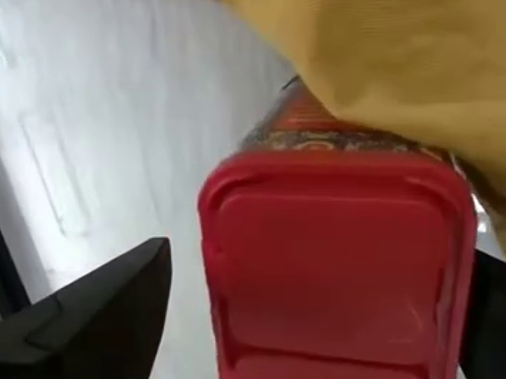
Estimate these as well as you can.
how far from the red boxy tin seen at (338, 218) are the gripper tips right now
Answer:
Approximately 4.0cm
